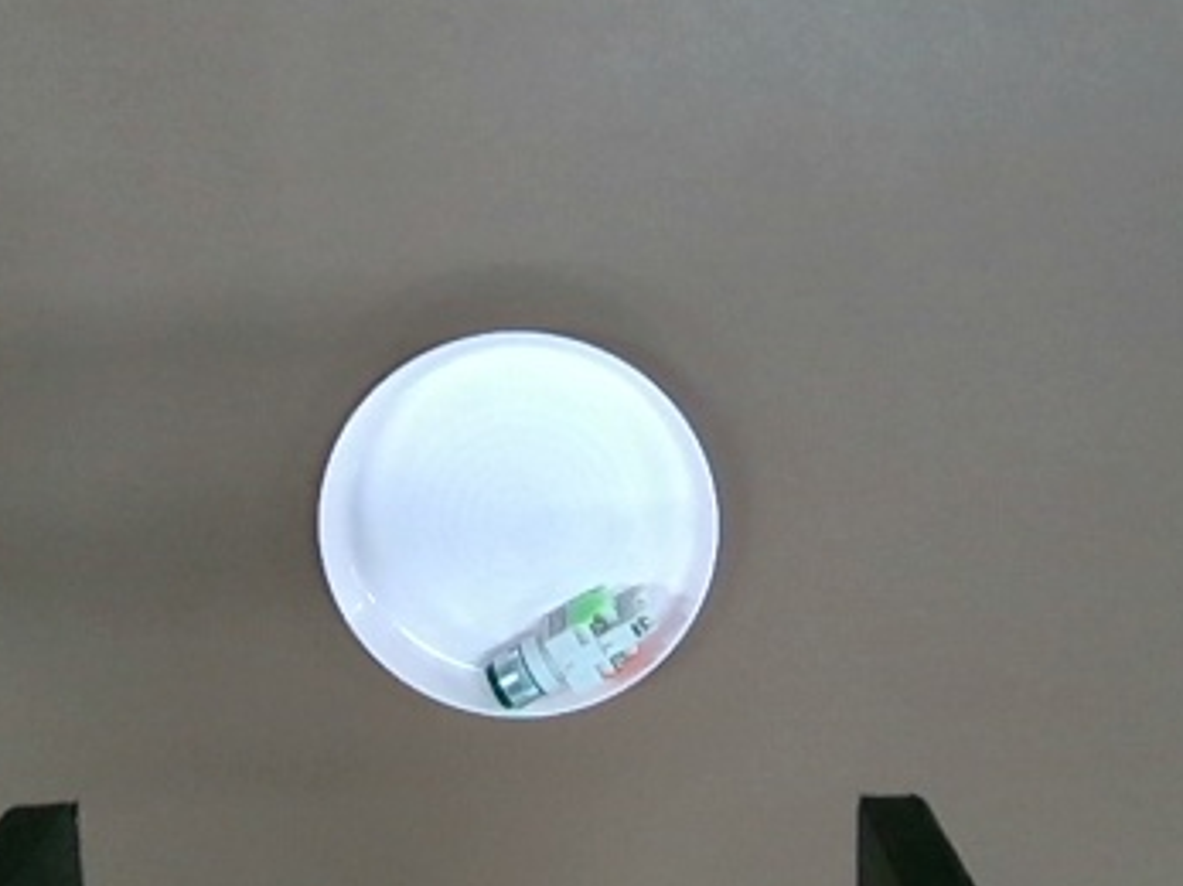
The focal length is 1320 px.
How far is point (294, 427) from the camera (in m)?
0.621
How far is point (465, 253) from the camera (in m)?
0.606
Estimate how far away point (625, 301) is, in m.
0.609
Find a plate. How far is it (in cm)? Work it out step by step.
Pixel: (516, 475)
Endpoints: (322, 523), (717, 523)
Apparent size = 717 - 322 = 395 px
Real size ~ 18.4 cm
Depth = focal length * real size / apparent size = 1320 * 18.4 / 395 = 61.5 cm
